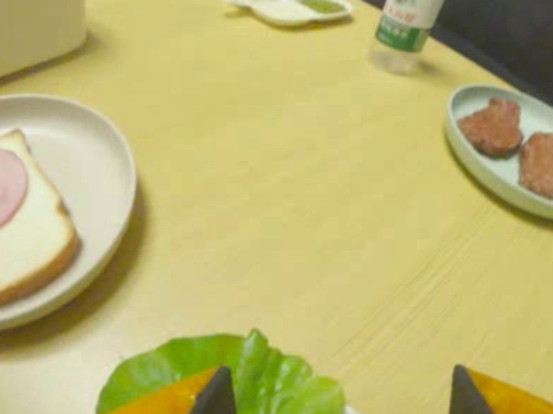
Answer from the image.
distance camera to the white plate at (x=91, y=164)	12.6 in
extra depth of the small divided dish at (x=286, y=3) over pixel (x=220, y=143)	7.2 in
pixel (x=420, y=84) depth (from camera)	19.7 in
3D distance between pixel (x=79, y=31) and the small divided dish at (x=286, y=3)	11.4 in
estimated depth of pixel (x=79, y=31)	15.8 in
